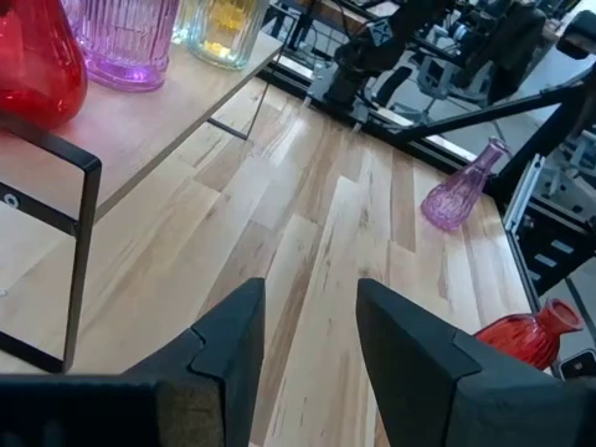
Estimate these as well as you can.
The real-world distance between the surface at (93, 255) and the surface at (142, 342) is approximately 93 millimetres.
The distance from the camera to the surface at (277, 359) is 344 millimetres.
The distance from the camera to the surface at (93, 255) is 341 millimetres.
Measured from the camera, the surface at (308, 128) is 700 millimetres away.
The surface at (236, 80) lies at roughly 368 millimetres from the camera.
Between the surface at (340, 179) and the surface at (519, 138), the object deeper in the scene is the surface at (519, 138).
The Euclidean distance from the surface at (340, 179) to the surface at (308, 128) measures 136 millimetres.
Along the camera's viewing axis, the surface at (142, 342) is 305 millimetres out.
